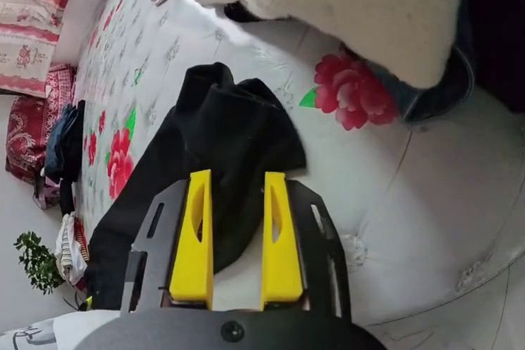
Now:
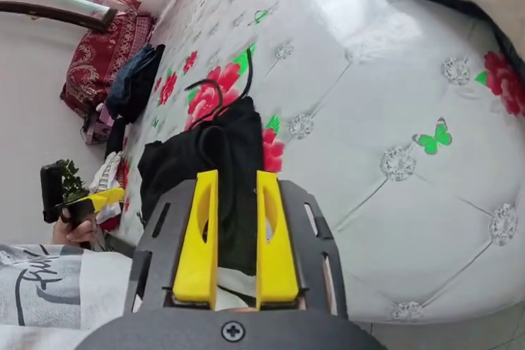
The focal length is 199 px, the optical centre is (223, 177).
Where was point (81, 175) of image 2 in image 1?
[45, 243]
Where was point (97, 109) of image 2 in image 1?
[42, 174]
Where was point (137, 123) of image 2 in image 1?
[79, 182]
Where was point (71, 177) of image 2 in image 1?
[36, 247]
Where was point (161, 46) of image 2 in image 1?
[82, 102]
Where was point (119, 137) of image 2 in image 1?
[68, 196]
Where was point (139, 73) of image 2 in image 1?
[66, 137]
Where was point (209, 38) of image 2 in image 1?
[111, 97]
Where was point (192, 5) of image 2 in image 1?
[99, 57]
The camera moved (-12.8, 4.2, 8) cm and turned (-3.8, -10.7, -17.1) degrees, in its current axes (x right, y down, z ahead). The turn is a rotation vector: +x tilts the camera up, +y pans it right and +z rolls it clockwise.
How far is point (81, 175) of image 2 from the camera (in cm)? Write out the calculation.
Same point in image 1: (45, 243)
Lens distortion: too large to triangulate
Depth by eye ≈ 159.7 cm
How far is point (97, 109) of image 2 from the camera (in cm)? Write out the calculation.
Same point in image 1: (42, 174)
Lens distortion: too large to triangulate
Depth by eye ≈ 138.4 cm
